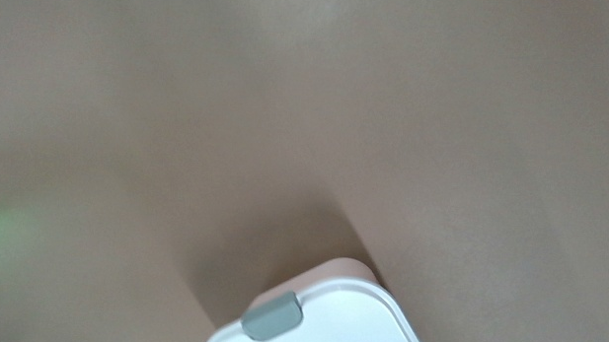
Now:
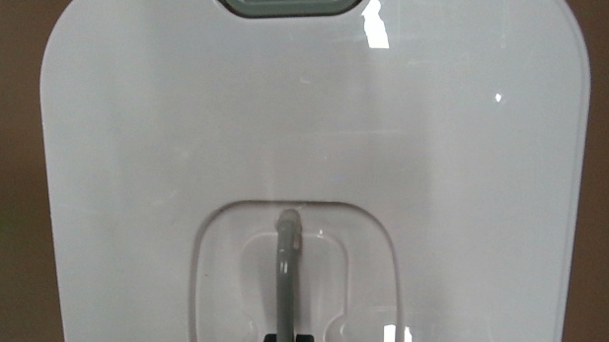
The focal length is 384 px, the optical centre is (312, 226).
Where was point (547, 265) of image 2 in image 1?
out of view
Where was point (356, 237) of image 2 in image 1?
out of view
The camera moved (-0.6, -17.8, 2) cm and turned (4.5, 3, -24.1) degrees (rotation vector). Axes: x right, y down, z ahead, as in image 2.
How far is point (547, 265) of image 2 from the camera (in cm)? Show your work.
Match in image 1: out of view, so can't triangulate
Depth ≈ 15.5 cm
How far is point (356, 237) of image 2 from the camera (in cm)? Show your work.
Match in image 1: out of view, so can't triangulate
Depth ≈ 16.6 cm
